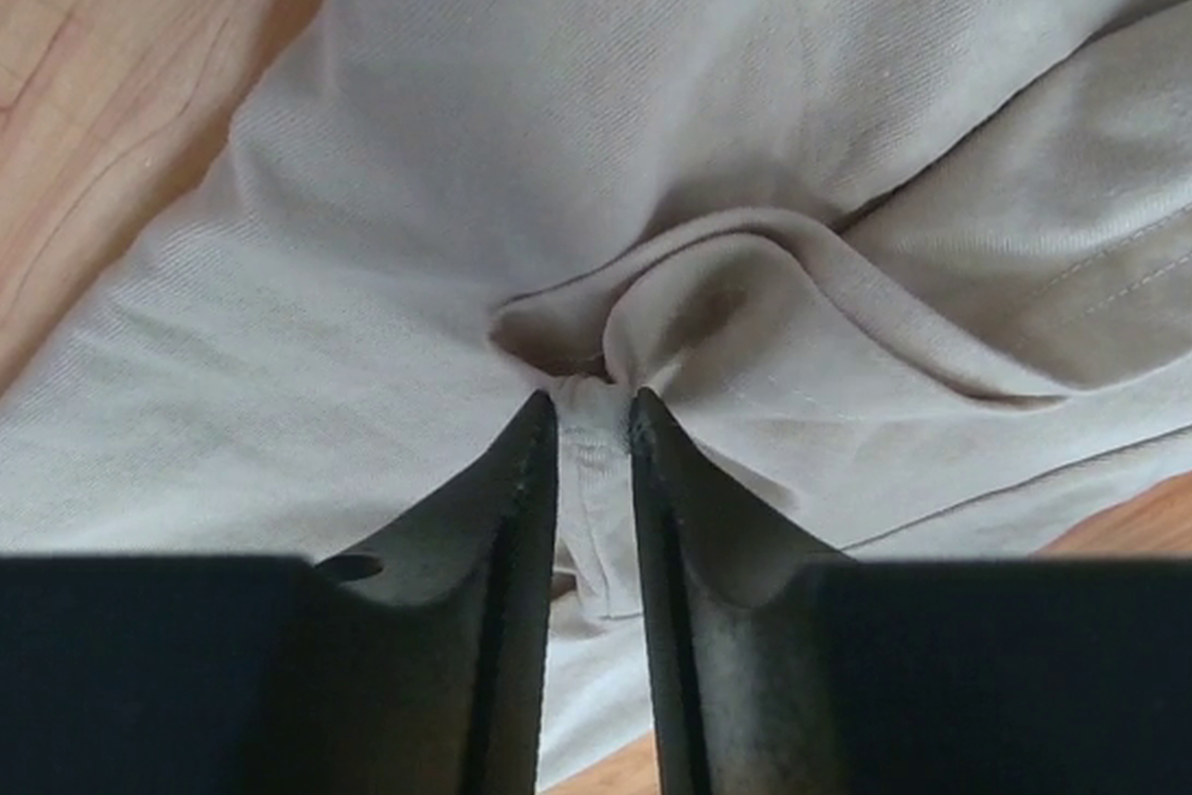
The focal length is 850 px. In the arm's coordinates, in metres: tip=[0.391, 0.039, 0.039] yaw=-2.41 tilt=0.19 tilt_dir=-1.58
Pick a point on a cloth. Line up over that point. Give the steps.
Cloth: at (856, 119)
Where the gripper would land: (590, 385)
Offset right in the image ≈ 0.042 m
Offset up in the image ≈ 0.050 m
Image right, in the arm's axes = (cos(yaw), sin(yaw)) = (cos(-2.41), sin(-2.41)) = (-0.744, -0.668)
Image up, in the arm's axes = (-sin(yaw), cos(yaw)) = (0.668, -0.744)
Move = offset right × image right + offset up × image up = 0.042 × (-0.744, -0.668) + 0.050 × (0.668, -0.744) = (0.002, -0.065) m
Goal = tip + move = (0.391, 0.039) + (0.002, -0.065) = (0.393, -0.026) m
Distance to move = √(0.002² + (-0.065)²) = 0.065 m
Lined up already (within 0.02 m)? 0.065 ≥ 0.02, so no
